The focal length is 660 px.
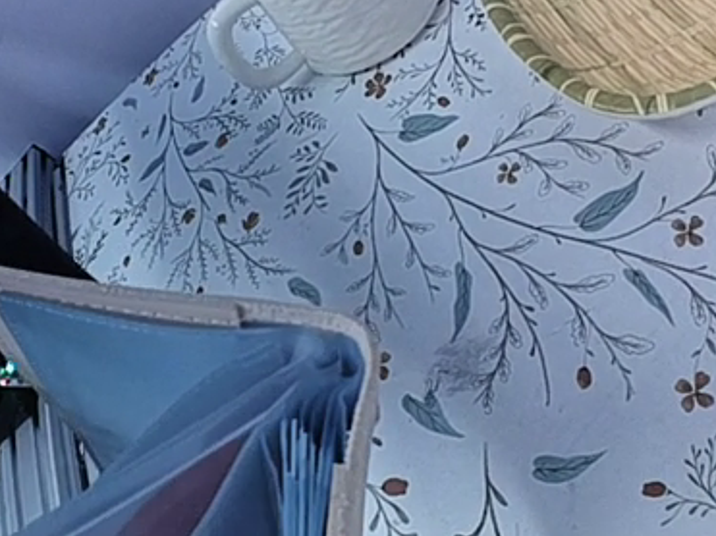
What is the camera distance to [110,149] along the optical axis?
49.8 centimetres

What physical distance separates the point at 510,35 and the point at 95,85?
45.7 cm

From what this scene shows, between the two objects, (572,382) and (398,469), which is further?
(398,469)

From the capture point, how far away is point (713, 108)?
0.244m

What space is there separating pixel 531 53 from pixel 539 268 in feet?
0.299

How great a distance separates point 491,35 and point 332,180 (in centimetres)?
11.5

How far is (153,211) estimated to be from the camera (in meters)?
0.424

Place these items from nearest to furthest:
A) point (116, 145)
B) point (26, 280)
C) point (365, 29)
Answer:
point (26, 280), point (365, 29), point (116, 145)

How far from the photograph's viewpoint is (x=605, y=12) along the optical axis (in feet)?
0.934

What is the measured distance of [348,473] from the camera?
0.079m

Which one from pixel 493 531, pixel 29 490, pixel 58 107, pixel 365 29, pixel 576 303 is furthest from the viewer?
pixel 58 107

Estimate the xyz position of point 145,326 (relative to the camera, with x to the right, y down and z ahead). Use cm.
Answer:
(-3.4, 1.0, 10.2)

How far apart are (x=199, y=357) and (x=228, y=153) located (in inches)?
12.64

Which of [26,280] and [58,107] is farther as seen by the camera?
[58,107]

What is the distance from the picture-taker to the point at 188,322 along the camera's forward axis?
99 mm

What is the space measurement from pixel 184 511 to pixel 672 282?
19.6cm

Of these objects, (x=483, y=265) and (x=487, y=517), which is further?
(x=483, y=265)

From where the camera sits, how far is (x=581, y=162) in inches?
10.60

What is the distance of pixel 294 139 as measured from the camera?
1.240 ft

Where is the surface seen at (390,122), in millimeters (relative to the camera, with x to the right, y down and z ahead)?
(18, -77, 341)

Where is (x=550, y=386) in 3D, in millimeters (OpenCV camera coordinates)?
(72, 44, 236)

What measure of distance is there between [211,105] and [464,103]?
203mm

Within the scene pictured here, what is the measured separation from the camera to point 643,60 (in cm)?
25.7
